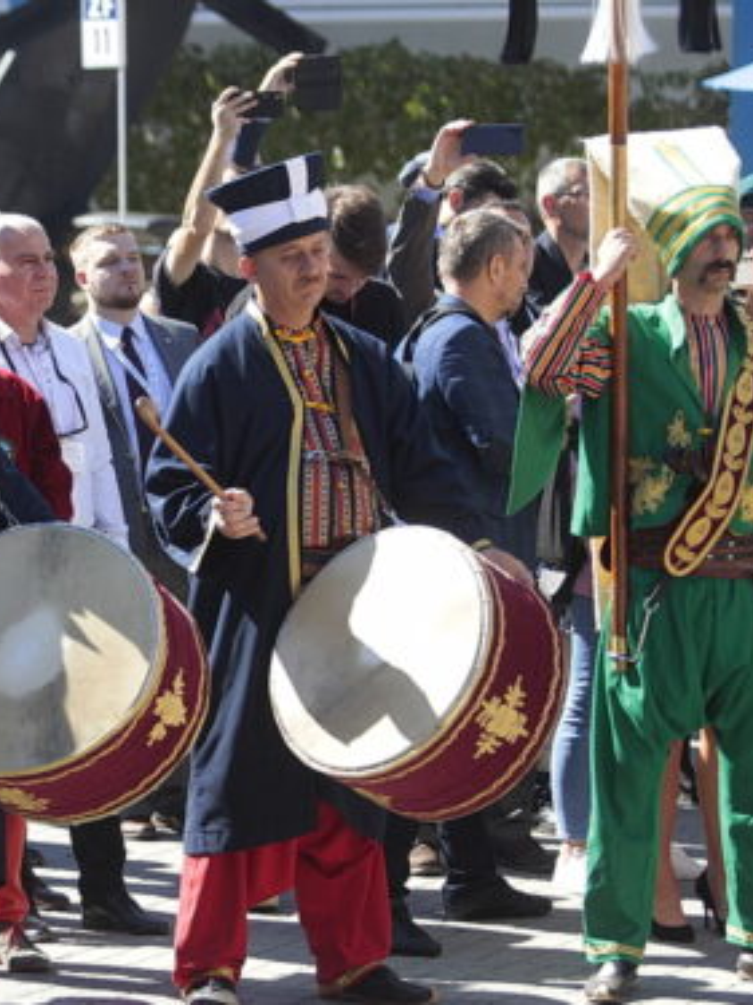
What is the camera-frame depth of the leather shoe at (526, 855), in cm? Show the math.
Edge pixels: (496, 854), (558, 854)
Physical size across the line of sight ~ 17.1 cm
Size in pixels = 558 - 496 = 62 px
Focal length ~ 5690 px
Distance = focal length * physical size / size in pixels = 5690 * 17.1 / 62 = 1569.3 cm
